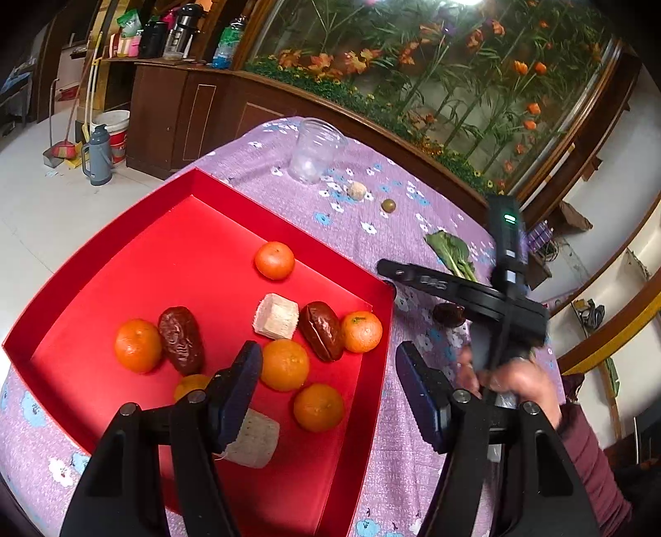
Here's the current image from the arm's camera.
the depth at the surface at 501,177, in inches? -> roughly 47.6 inches
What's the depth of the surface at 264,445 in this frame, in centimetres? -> roughly 11.1 centimetres
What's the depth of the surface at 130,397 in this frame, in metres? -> roughly 0.106 metres
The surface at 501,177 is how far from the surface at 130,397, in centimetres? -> roughly 175.3 centimetres
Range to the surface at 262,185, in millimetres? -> roughly 310 millimetres
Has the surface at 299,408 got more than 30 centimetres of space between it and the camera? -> no
